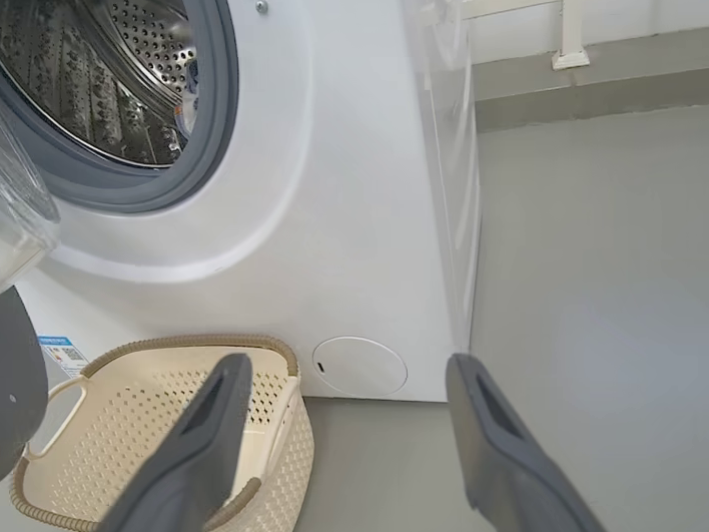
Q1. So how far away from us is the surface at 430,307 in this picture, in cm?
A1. 45.1

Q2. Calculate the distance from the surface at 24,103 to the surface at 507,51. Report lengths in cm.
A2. 92.2

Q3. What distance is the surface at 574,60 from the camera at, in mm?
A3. 1043

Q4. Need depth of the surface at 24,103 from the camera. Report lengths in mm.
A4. 500

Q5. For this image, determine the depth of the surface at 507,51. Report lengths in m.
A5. 1.074

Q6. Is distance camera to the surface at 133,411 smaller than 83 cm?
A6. yes

